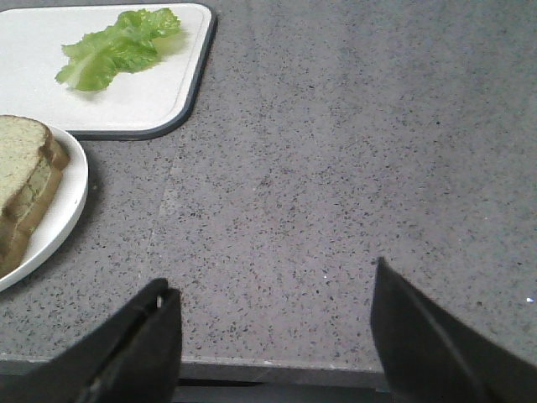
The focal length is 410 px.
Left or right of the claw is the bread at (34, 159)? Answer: left
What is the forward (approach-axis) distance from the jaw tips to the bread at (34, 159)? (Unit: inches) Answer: 8.3 in
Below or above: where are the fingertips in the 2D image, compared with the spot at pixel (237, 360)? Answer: above
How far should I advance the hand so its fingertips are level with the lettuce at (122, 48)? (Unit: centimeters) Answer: 37.8 cm
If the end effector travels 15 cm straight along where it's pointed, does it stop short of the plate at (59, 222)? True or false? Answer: true
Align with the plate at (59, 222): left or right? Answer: left
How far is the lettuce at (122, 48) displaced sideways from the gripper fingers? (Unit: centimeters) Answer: left 16.2 cm
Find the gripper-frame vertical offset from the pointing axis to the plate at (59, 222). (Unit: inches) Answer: down 2.6 in
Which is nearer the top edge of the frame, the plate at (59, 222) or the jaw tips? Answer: the plate at (59, 222)
